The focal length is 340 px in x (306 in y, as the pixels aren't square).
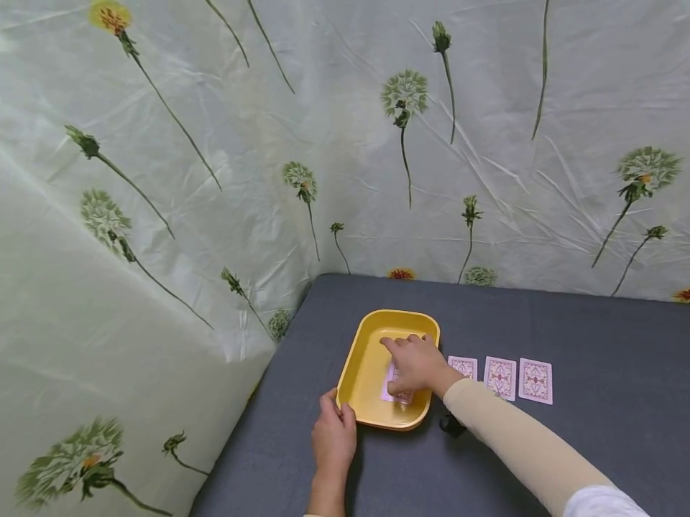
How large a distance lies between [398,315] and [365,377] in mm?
146

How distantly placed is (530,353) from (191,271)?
2.075 feet

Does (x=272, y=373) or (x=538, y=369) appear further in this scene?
(x=272, y=373)

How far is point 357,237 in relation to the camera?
798 millimetres

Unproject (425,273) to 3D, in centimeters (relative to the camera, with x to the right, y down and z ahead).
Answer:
(20.1, 4.2, 81.6)

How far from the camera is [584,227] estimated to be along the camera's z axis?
583mm

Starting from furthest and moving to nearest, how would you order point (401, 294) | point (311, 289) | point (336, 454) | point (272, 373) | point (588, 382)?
point (311, 289)
point (401, 294)
point (272, 373)
point (588, 382)
point (336, 454)

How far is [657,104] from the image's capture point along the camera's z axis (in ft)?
1.366

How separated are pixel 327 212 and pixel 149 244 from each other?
359mm

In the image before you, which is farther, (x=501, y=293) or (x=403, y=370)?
(x=501, y=293)

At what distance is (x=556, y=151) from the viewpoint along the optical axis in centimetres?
50.8

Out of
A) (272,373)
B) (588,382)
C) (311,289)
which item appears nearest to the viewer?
(588,382)

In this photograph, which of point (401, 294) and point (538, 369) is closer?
point (538, 369)

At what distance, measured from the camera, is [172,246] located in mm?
531

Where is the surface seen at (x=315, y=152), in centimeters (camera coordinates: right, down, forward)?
(-5.3, -22.1, 64.2)

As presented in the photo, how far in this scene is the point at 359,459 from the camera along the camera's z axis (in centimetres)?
55.1

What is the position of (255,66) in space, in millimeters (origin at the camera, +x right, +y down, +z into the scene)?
(-142, -343, 562)

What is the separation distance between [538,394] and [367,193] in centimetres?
53.2

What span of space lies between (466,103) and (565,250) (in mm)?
385

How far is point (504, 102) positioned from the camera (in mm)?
488

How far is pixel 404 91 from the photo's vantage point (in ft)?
1.721

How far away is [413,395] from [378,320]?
0.171m

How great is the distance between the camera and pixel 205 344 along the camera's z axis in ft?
1.741
